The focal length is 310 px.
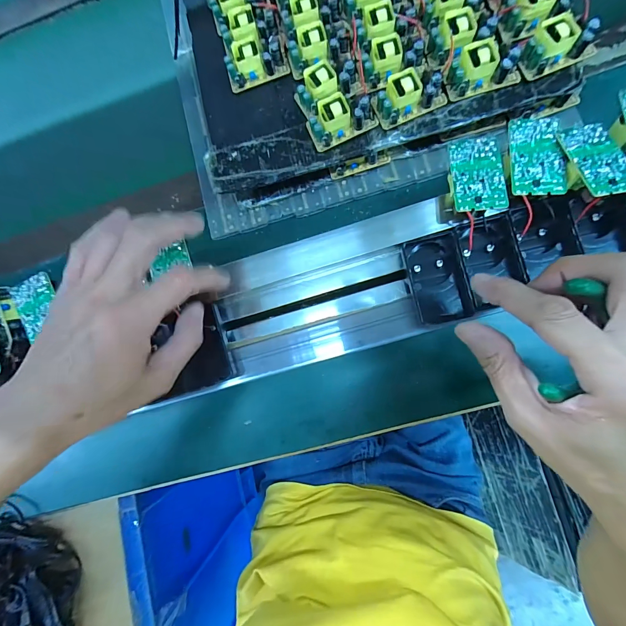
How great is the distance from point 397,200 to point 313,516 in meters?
0.382

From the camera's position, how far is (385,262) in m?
0.287

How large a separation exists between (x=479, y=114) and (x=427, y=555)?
45.2 centimetres

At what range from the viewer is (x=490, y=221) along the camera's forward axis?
0.259 m

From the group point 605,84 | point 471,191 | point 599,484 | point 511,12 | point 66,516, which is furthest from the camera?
point 66,516

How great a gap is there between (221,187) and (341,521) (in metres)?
0.390

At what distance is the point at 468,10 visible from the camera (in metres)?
0.284

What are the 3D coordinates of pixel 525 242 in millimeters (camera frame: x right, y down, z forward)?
(184, -61, 272)

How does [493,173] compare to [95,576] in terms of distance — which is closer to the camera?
[493,173]

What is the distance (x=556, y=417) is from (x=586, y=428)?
1.3 centimetres

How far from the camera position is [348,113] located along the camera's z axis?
11.37 inches

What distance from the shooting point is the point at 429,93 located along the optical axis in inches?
11.11

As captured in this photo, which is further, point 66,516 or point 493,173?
point 66,516

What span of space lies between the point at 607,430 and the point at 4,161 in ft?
2.200

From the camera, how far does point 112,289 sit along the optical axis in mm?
194

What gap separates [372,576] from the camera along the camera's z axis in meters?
0.314

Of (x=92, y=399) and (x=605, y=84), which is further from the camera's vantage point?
(x=605, y=84)

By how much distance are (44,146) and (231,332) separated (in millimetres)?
384

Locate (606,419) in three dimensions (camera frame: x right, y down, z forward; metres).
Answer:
(0.139, 0.051, 0.149)

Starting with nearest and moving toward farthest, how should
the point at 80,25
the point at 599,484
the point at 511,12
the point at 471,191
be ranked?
the point at 599,484
the point at 471,191
the point at 511,12
the point at 80,25

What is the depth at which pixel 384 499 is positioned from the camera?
0.383 metres

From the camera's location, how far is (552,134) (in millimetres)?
240

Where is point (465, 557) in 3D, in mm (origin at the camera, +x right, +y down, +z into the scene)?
(180, 289, 372)
